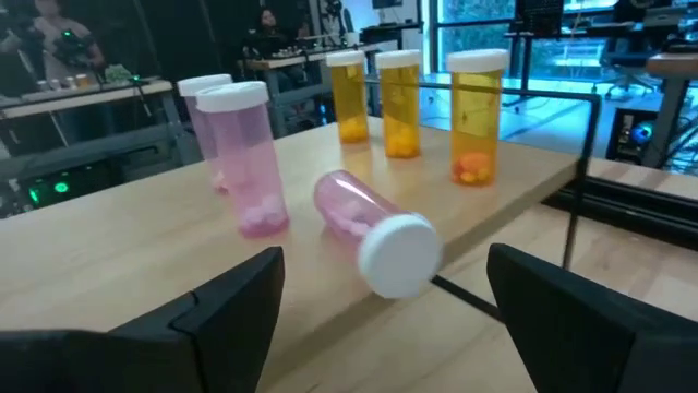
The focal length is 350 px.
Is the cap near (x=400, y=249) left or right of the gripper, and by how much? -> Right: 0.4 cm.
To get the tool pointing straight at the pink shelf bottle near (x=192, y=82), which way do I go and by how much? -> Left: 9.3 cm, up: 5.0 cm.
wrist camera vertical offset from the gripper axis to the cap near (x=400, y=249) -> Up: 0.5 cm.
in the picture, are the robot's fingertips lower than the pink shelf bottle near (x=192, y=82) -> Yes.
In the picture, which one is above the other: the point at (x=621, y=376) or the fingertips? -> The fingertips.
